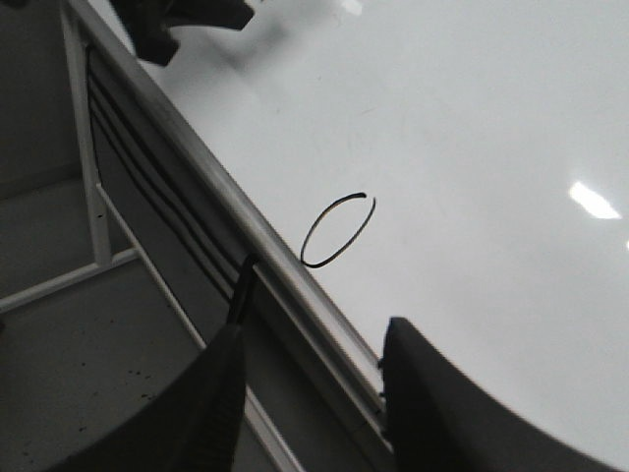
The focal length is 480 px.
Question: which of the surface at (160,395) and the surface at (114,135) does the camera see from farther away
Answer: the surface at (114,135)

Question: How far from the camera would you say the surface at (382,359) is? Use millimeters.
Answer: 114 millimeters

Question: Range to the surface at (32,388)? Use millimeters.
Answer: 1023 millimeters

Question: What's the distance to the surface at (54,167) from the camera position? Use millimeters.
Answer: 1248 millimeters

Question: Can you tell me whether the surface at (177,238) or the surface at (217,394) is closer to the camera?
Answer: the surface at (217,394)

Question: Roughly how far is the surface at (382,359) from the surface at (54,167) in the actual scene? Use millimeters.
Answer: 1342 millimeters

